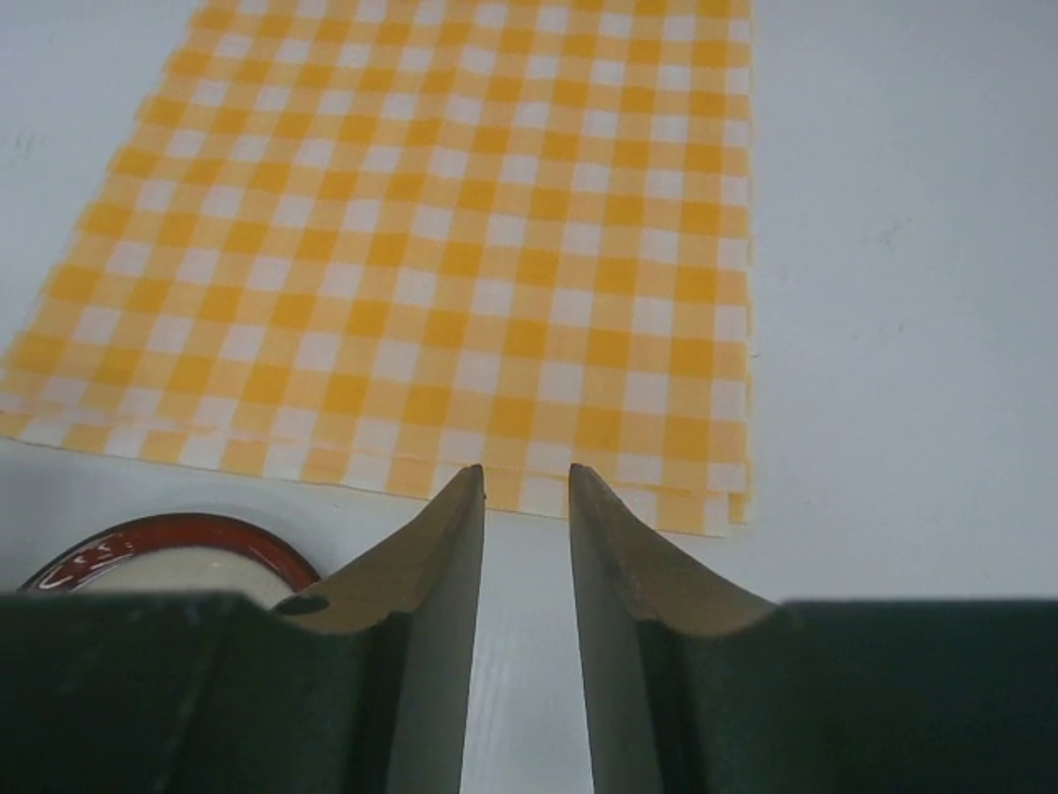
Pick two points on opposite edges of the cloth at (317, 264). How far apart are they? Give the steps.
True size ≈ 46.0 cm
Endpoints: (59, 263), (746, 266)
Size in pixels = √((746 − 59)² + (266 − 263)²) = 687 px
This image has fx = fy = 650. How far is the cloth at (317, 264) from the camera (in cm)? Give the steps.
Depth = focal length × true size ÷ size in pixels = 650 × 46.0 ÷ 687 = 43.5 cm
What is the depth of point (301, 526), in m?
0.359
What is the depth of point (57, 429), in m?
0.387
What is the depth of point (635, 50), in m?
0.490
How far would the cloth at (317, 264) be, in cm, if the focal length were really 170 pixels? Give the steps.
Depth = focal length × true size ÷ size in pixels = 170 × 46.0 ÷ 687 = 11.4 cm
